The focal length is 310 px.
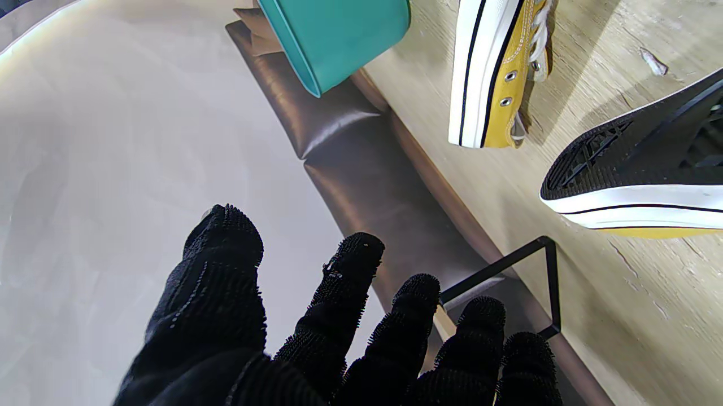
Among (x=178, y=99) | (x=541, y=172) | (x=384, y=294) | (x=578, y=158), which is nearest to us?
(x=578, y=158)

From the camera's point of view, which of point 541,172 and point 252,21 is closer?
point 541,172

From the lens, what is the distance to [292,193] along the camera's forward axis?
64.2 cm

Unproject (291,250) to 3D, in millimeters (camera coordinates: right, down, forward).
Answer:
(-120, 69, 604)

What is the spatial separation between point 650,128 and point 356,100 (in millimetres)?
603

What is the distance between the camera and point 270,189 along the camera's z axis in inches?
25.60

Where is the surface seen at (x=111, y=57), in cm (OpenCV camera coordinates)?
(-59.3, -38.8, 74.9)

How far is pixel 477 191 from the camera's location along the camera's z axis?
483 mm

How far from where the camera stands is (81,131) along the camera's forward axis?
0.694 metres

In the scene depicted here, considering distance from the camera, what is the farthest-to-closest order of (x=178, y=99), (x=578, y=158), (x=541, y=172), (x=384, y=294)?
(x=178, y=99)
(x=384, y=294)
(x=541, y=172)
(x=578, y=158)

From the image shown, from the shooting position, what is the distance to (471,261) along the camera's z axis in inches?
20.89

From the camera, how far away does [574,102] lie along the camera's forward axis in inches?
9.21

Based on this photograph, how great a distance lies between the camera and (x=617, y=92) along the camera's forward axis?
199mm

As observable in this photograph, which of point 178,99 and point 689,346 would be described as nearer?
point 689,346

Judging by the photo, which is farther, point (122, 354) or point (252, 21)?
point (252, 21)

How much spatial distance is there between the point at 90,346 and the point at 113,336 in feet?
0.149

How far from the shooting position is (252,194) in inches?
25.46

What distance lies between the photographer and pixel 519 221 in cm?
40.4

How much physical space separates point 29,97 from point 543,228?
1.095 meters

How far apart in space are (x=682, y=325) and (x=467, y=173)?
11.64 inches

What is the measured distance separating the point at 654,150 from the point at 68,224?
88.1cm

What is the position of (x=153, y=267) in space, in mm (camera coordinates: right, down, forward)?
(-391, 101, 605)

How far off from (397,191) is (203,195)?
406mm
